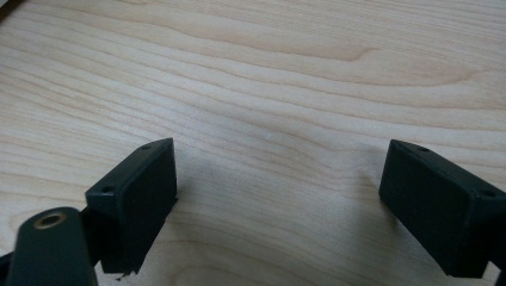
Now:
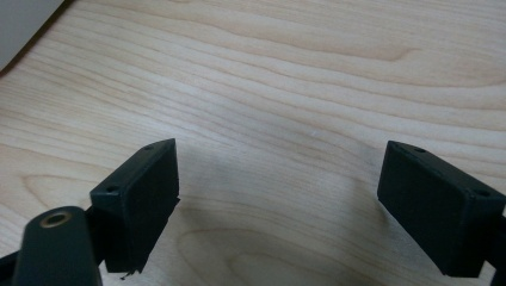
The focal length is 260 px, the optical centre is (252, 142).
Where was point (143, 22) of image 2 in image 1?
[96, 24]
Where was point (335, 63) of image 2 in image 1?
[294, 64]
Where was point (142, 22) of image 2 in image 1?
[95, 24]
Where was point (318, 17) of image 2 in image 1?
[277, 18]
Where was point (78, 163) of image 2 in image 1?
[12, 175]
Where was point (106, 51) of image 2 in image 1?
[54, 55]
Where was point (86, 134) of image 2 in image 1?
[24, 142]
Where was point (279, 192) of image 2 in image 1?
[231, 199]
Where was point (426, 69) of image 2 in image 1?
[384, 69]
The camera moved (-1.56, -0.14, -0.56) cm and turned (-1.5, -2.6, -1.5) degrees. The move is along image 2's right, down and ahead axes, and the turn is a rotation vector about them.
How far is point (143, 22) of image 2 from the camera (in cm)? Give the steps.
In image 1: (96, 24)
Lens distortion: small
Corrected for the turn = (96, 24) rotated by (1.5, 2.6, 1.5) degrees = (113, 15)
Disparity in x = 113 − 143 = -30 px
Pixels from centre = 113 − 252 = -139 px
Depth = (focal length × move right − pixels from centre × move ahead) / disparity = (260 × (-1.56) − (-139) × (-0.56)) / (-30) = (-405.6 − 77.84) / (-30) = -483.44 / (-30) = 16.1 cm
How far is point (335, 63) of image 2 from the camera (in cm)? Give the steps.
In image 1: (294, 64)
Lens distortion: small
Corrected for the turn = (294, 64) rotated by (1.5, 2.6, 1.5) degrees = (309, 57)
Disparity in x = 309 − 335 = -26 px
Pixels from centre = 309 − 252 = 57 px
Depth = (focal length × move right − pixels from centre × move ahead) / disparity = (260 × (-1.56) − 57 × (-0.56)) / (-26) = (-405.6 − (-31.92)) / (-26) = -373.68 / (-26) = 14.4 cm
